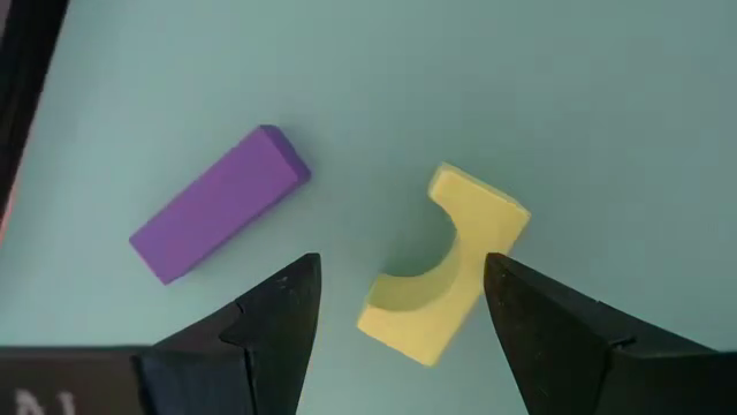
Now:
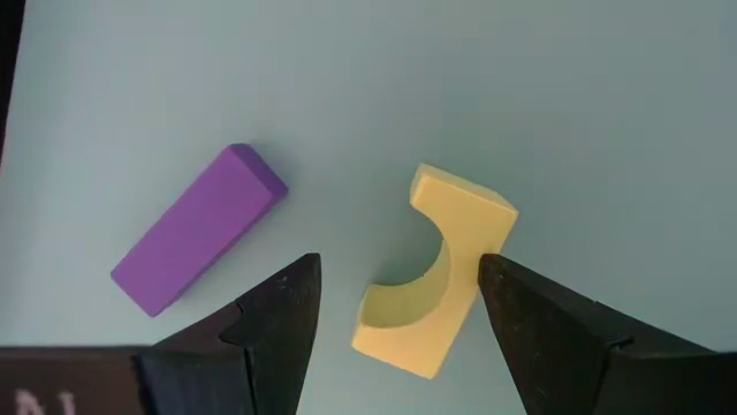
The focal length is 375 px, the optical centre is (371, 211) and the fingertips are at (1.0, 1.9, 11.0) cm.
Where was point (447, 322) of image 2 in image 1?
[451, 311]
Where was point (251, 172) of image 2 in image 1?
[279, 152]
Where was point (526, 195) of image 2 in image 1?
[536, 195]
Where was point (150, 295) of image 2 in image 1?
[165, 264]
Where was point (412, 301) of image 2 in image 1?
[419, 288]
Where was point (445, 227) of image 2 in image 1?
[459, 222]
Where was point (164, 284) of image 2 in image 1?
[180, 254]
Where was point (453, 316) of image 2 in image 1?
[457, 306]
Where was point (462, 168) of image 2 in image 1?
[477, 169]
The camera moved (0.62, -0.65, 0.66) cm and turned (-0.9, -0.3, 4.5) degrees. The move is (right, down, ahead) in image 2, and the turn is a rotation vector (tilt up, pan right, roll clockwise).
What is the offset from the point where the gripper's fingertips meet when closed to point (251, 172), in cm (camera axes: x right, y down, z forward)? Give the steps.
Same point in image 1: (279, 152)
Lens distortion: small
With the camera's turn undone = (279, 152) rotated by (0.9, 0.3, -4.5) degrees = (276, 153)
Disparity in x = 276 - 251 = 25 px
Pixels from centre = 276 - 371 = -95 px
Depth = (focal length · move right - pixels from centre · move ahead) / disparity = (375 · 0.62 - (-95) · 0.66) / 25 = (232.5 - (-62.7)) / 25 = 295.2 / 25 = 11.8 cm
Right of the camera = (x - centre x) · depth / focal length = (251 - 371) · 11.8 / 375 = -3.8 cm
Down from the camera = (y - centre y) · depth / focal length = (172 - 211) · 11.8 / 375 = -1.2 cm
From the fingertips = (right, down, depth) - fingertips = (-3.8, -1.2, 11.8) - (1.0, 1.9, 11.0) = (-4.8, -3.1, 0.8) cm
Between the fingers? no
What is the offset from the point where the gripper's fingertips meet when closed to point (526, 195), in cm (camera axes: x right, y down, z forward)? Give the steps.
Same point in image 1: (536, 195)
Lens distortion: small
With the camera's turn undone = (536, 195) rotated by (0.9, 0.3, -4.5) degrees = (537, 176)
Disparity in y = 176 - 195 = -19 px
Pixels from centre = 176 - 211 = -35 px
Depth = (focal length · move down - pixels from centre · move ahead) / disparity = (375 · (-0.65) - (-35) · 0.66) / (-19) = (-243.75 - (-23.1)) / (-19) = -220.65 / (-19) = 11.6 cm
Right of the camera = (x - centre x) · depth / focal length = (526 - 371) · 11.6 / 375 = 4.8 cm
Down from the camera = (y - centre y) · depth / focal length = (195 - 211) · 11.6 / 375 = -0.5 cm
From the fingertips = (right, down, depth) - fingertips = (4.8, -0.5, 11.6) - (1.0, 1.9, 11.0) = (3.8, -2.4, 0.6) cm
Between the fingers? no
